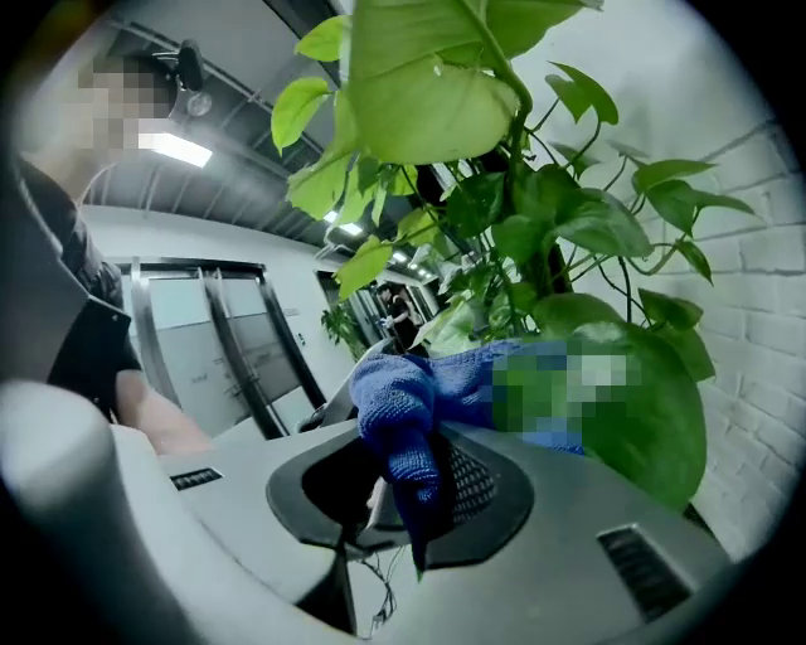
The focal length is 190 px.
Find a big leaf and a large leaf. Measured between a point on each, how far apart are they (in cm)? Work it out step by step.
Big leaf: at (474, 204), depth ≈ 25.2 cm
Large leaf: at (373, 253), depth ≈ 45.1 cm
Offset across the image ≈ 18.2 cm
Depth offset = 45.1 - 25.2 = 19.9 cm
Total distance = √(offset across the image² + depth offset²) = √(18.2² + 19.9²) = 27.0 cm
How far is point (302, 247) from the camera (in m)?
3.542
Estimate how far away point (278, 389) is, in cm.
205.2
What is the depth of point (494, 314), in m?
0.267
